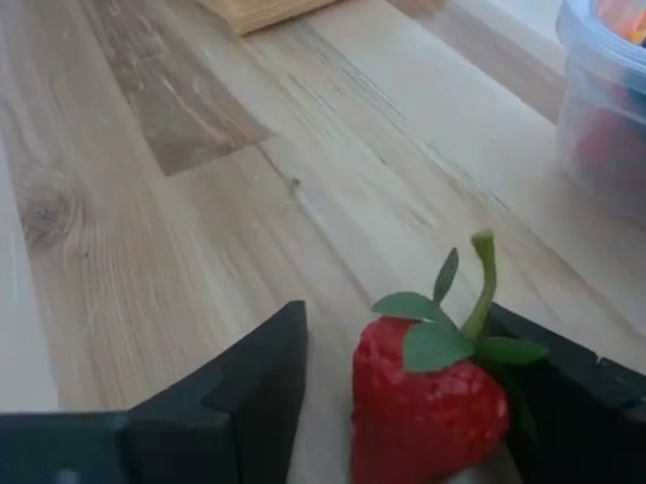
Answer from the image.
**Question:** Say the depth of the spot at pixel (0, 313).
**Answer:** Around 9.7 cm.

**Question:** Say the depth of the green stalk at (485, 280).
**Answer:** Around 9.1 cm.

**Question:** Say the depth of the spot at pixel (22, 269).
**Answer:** Around 10.3 cm.

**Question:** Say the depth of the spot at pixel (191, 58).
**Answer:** Around 14.9 cm.

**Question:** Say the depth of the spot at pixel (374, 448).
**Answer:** Around 7.6 cm.

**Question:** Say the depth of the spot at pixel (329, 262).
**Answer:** Around 10.3 cm.

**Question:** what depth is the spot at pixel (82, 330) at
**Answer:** It's about 9.4 cm away.

